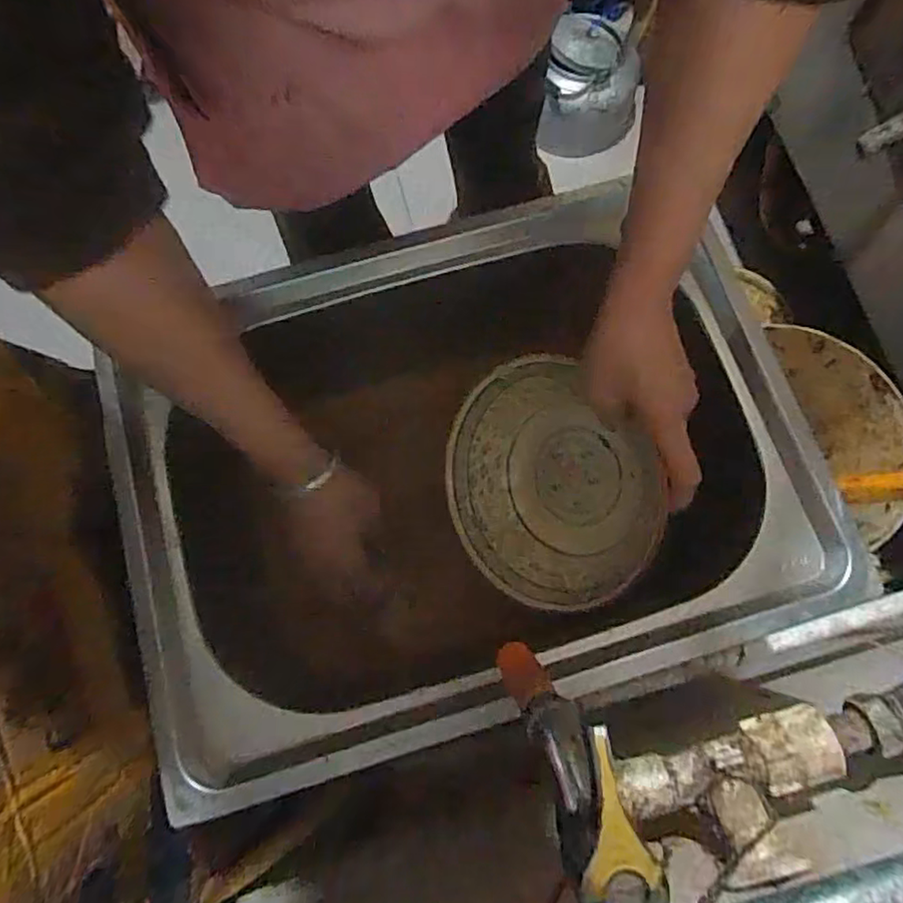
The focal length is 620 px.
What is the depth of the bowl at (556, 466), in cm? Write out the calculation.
Edge pixels: (556, 354), (556, 612)
True span ~ 21.6 cm
Span in pixels = 612 - 354 = 258 px
Depth = focal length * true span / span in pixels = 620 * 21.6 / 258 = 51.9 cm
